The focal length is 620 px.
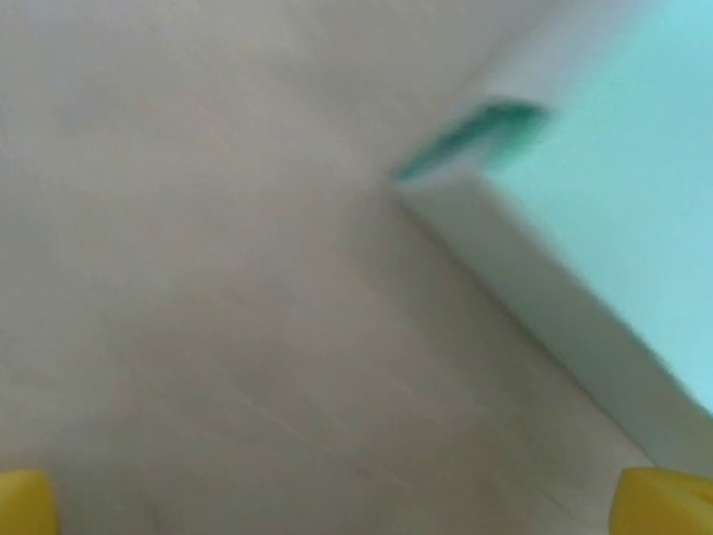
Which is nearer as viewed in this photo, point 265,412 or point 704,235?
point 265,412

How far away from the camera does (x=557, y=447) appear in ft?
0.38

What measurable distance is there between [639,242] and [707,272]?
16 mm

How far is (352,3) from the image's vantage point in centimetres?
11.4

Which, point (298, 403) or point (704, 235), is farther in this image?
point (704, 235)

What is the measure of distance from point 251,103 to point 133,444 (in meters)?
0.06

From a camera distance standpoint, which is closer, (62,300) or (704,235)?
(62,300)

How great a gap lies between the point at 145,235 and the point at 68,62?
1.25 inches

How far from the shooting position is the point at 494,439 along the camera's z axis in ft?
0.37

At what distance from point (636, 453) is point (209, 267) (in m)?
0.09

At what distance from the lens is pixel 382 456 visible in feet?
0.35

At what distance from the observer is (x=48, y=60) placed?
0.327ft

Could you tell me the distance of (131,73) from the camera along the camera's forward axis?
0.337ft

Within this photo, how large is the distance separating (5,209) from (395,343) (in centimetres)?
6.8

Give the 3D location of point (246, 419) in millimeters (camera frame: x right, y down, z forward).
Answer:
(-18, 25, 102)

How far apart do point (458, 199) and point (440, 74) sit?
0.03m

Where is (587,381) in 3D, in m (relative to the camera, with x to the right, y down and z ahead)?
(0.043, 0.021, 0.117)

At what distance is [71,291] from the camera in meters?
0.10

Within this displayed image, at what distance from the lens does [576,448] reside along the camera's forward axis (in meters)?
0.12

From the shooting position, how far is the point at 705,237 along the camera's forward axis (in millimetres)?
127

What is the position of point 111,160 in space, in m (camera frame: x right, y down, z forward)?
(-0.041, -0.018, 0.101)
